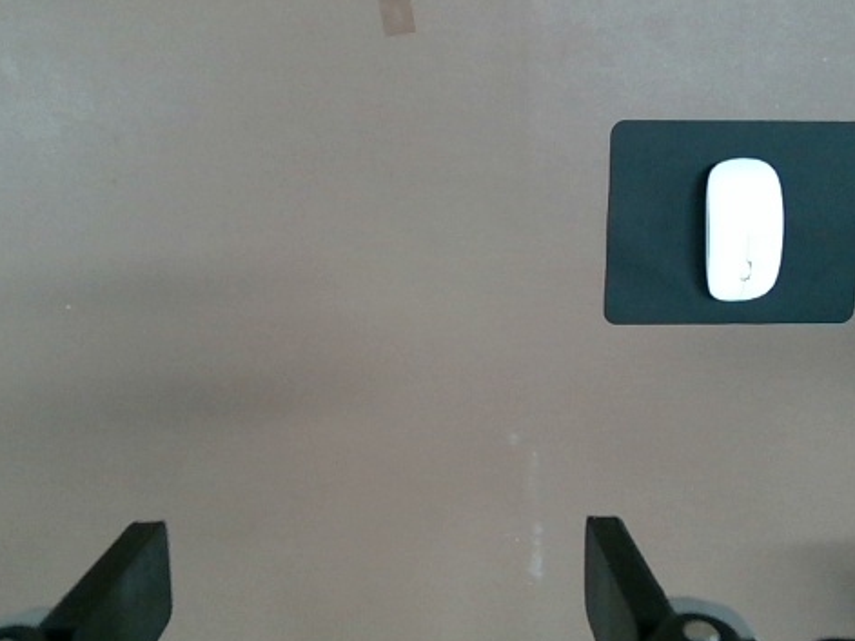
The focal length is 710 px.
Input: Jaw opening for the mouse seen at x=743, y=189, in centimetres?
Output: 5.9 centimetres
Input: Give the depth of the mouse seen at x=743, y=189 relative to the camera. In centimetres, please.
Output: 53.4 centimetres
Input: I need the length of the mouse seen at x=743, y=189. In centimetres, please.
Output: 11.0 centimetres
